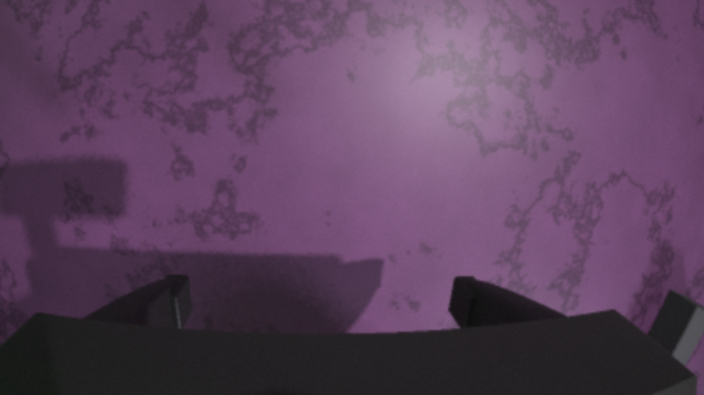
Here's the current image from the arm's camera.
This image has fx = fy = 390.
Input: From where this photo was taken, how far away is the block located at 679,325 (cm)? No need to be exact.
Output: I'd estimate 22 centimetres.
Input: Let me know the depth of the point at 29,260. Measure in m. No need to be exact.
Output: It's roughly 0.17 metres from the lens.
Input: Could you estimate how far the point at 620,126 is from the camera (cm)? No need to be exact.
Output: Roughly 20 centimetres from the viewpoint.
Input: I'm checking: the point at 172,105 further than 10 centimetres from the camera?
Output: Yes.
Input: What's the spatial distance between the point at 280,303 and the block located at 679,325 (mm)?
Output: Just about 301 millimetres.
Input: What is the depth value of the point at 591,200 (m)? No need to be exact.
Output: About 0.21 metres from the camera.
